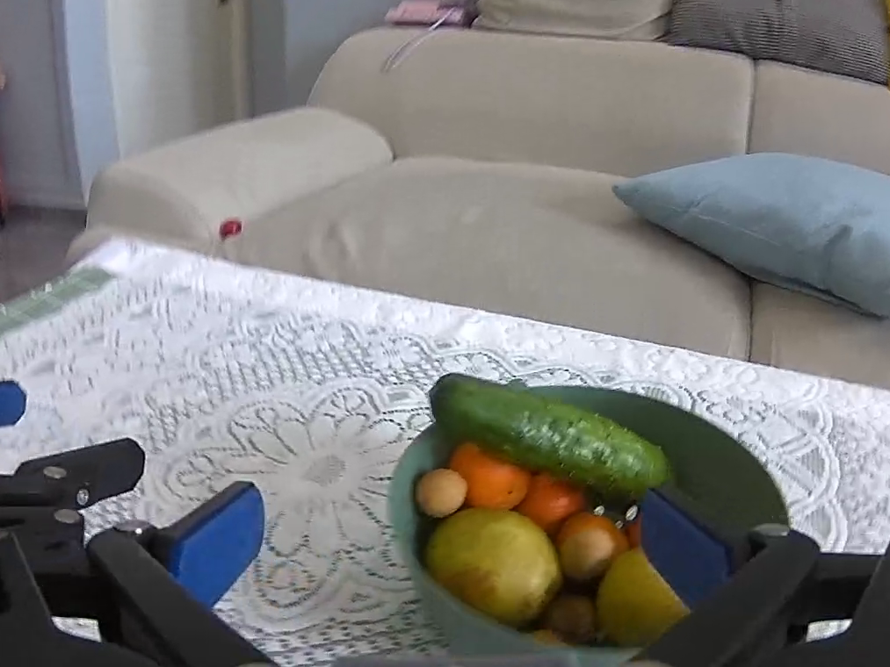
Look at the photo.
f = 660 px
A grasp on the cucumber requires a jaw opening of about 3.7 centimetres.
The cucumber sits 32.6 centimetres from the camera.
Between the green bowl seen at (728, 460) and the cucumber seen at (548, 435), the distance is 10.8 centimetres.
